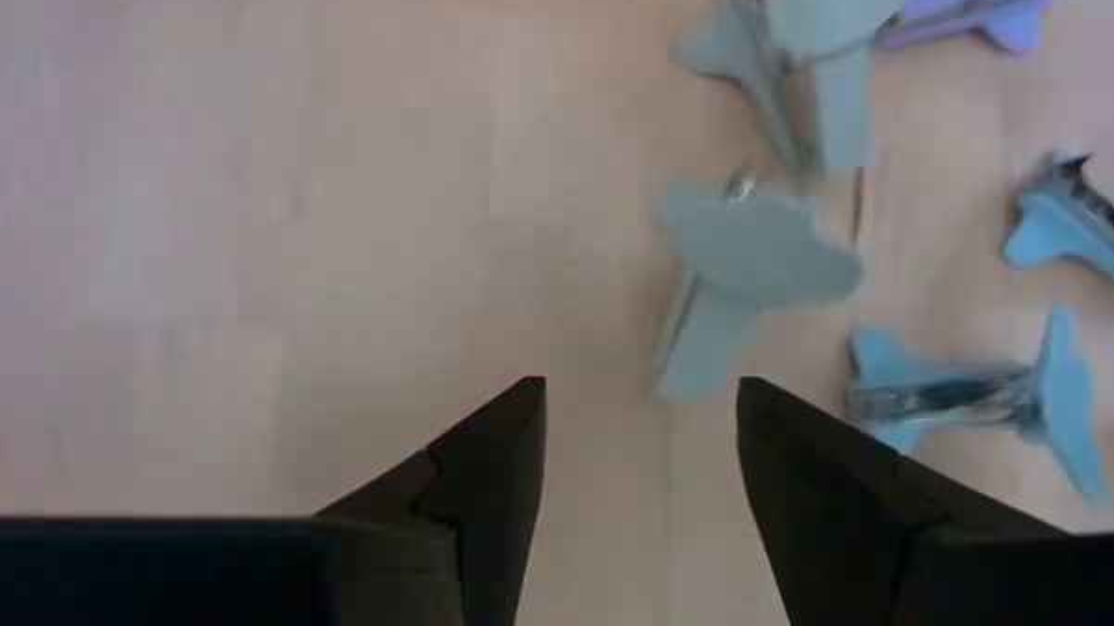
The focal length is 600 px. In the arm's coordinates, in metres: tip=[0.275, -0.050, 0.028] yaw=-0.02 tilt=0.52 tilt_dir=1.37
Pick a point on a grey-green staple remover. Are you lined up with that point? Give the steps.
Grey-green staple remover: pixel (746, 263)
Going straight down, the gripper lands at: (608, 402)
Offset right in the image ≈ 0.020 m
Offset up in the image ≈ 0.026 m
Image right, in the arm's axes = (cos(yaw), sin(yaw)) = (cos(-0.02), sin(-0.02)) = (1.000, -0.020)
Image up, in the arm's axes = (-sin(yaw), cos(yaw)) = (0.020, 1.000)
Move = offset right × image right + offset up × image up = 0.020 × (1.000, -0.020) + 0.026 × (0.020, 1.000) = (0.021, 0.026) m
Target = tip + move = (0.275, -0.050) + (0.021, 0.026) = (0.296, -0.024) m
Distance to move = √(0.021² + 0.026²) = 0.033 m
Lined up (within 0.02 m)? 0.033 ≥ 0.02, so no
